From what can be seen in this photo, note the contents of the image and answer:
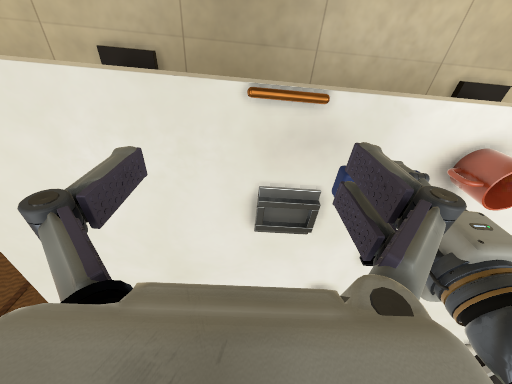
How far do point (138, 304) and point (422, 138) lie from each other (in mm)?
554

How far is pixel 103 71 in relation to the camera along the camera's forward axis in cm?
36.1

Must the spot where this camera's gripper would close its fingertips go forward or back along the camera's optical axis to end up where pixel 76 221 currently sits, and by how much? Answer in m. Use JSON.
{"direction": "back", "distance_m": 0.058}

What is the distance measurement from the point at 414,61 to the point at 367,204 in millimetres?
1271

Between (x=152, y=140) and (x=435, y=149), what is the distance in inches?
23.39

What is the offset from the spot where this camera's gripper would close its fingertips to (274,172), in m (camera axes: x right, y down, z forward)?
(0.048, -0.030, 0.349)

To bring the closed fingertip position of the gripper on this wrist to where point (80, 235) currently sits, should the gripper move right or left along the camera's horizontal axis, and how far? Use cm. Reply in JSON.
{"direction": "left", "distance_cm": 4.9}

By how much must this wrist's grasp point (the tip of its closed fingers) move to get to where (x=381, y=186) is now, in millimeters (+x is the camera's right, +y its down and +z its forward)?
(62, 12, -35)

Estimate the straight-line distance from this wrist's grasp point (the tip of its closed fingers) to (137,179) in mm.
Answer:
62

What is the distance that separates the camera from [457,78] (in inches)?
40.67

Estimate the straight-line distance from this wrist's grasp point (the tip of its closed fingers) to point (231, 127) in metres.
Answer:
0.313

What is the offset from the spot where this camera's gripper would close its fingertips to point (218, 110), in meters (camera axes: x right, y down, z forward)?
(-0.065, -0.140, 0.270)

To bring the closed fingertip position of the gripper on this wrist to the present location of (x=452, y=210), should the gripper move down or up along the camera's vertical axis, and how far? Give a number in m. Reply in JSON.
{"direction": "down", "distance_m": 0.021}

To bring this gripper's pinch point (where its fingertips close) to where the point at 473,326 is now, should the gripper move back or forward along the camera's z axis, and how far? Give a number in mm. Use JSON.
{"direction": "forward", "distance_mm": 29}

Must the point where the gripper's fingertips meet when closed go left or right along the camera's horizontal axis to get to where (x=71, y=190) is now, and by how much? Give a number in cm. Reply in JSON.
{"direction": "left", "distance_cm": 6.8}

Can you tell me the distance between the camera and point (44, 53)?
96.1 cm

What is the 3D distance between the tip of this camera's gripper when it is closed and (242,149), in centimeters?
32.6

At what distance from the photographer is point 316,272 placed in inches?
27.58

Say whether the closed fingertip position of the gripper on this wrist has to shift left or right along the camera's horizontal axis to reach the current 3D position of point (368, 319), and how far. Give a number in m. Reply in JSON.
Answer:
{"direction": "right", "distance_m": 0.026}

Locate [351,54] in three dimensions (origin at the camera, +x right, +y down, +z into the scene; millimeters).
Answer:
(439, -633, 972)
